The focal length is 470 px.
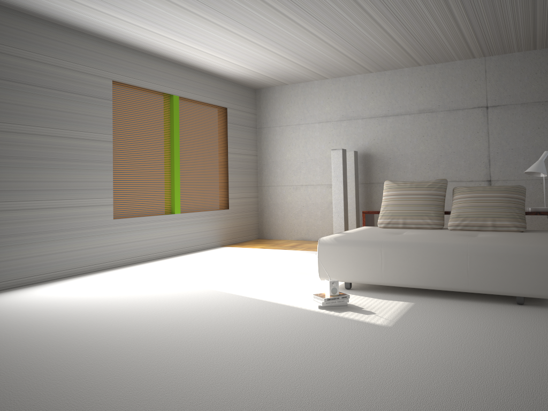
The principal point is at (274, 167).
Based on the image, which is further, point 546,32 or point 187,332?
point 546,32

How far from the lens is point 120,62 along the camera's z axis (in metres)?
6.73

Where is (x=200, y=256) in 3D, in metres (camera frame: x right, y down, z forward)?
(-1.15, 1.39, 7.42)

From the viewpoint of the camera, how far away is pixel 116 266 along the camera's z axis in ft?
21.4

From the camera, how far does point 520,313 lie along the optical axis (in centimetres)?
380

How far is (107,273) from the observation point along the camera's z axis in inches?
240

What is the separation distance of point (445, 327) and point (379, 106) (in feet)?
18.9

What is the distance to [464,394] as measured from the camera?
235 cm

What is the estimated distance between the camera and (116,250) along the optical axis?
6.54 m

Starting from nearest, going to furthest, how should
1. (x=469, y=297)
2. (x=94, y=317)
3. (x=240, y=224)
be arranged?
(x=94, y=317)
(x=469, y=297)
(x=240, y=224)

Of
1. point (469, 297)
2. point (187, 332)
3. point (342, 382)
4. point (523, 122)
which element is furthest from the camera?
point (523, 122)

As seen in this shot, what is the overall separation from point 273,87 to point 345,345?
726cm

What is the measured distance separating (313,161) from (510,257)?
5502mm

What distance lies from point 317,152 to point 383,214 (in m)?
3.53

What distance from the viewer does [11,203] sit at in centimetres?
526

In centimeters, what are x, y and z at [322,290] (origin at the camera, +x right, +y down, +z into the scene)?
(49, 124, 480)

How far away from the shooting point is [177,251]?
7623mm

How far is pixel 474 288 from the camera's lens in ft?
13.6

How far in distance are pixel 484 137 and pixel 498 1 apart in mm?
2898

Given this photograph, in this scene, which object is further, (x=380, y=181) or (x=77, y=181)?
(x=380, y=181)

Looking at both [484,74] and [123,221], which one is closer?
[123,221]

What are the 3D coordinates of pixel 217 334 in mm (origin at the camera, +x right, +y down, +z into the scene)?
(-409, 1205, 3423)

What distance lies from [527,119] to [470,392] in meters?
6.26
